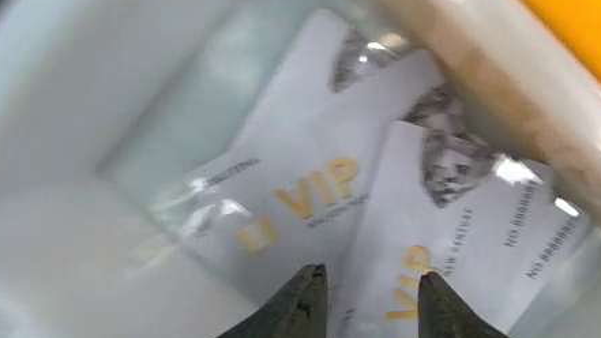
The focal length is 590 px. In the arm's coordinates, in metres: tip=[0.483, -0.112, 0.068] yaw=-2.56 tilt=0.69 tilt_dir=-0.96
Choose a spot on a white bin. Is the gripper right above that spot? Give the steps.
White bin: at (3, 156)
Going straight down, the gripper lands at: (373, 242)
Error right in the image: about -0.075 m
Error up in the image: about 0.033 m
Image right, in the arm's axes = (cos(yaw), sin(yaw)) = (cos(-2.56), sin(-2.56)) = (-0.836, -0.549)
Image up, in the arm's axes = (-sin(yaw), cos(yaw)) = (0.549, -0.836)
Move = error right * image right + error up * image up = -0.075 * (-0.836, -0.549) + 0.033 * (0.549, -0.836) = (0.081, 0.014) m
Target = tip + move = (0.483, -0.112) + (0.081, 0.014) = (0.564, -0.098) m
Distance to move = sqrt(0.081^2 + 0.014^2) = 0.082 m
Lined up (within 0.02 m)? 0.082 >= 0.02, so no
